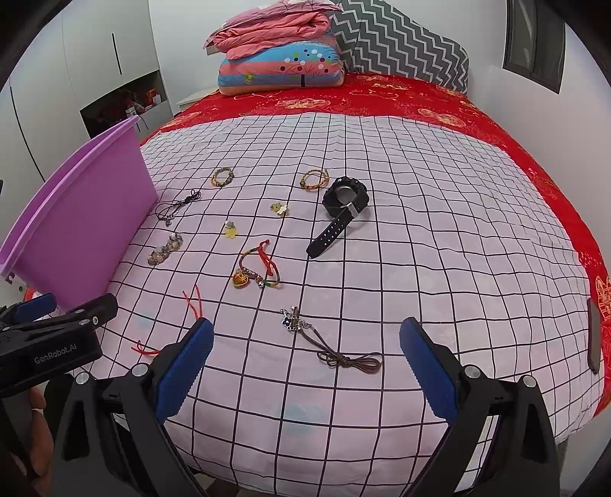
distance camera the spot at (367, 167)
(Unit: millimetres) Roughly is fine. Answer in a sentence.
The distance from the camera to the spot at (367, 167) comes out to 433 millimeters.

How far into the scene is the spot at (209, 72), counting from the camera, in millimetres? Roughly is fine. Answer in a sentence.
Seen from the camera, the spot at (209, 72) lies at a depth of 1495 millimeters.

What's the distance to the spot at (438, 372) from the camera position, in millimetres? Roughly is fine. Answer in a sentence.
Relative to the camera, the spot at (438, 372) sits at a depth of 69 millimeters.

